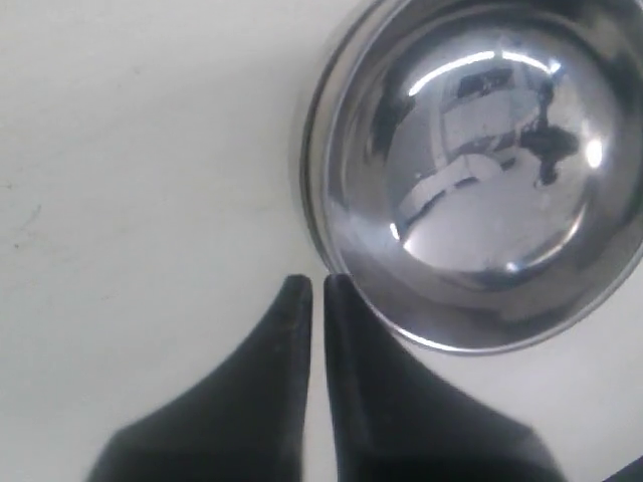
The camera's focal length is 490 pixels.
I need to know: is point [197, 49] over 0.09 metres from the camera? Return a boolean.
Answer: True
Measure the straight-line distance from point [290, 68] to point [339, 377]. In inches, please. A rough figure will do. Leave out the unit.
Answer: 6
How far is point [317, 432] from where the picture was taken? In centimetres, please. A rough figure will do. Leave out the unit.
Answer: 26
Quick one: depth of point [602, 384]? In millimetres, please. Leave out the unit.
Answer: 312
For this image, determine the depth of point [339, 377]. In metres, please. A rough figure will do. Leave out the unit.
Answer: 0.08
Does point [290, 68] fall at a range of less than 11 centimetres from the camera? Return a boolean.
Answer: False
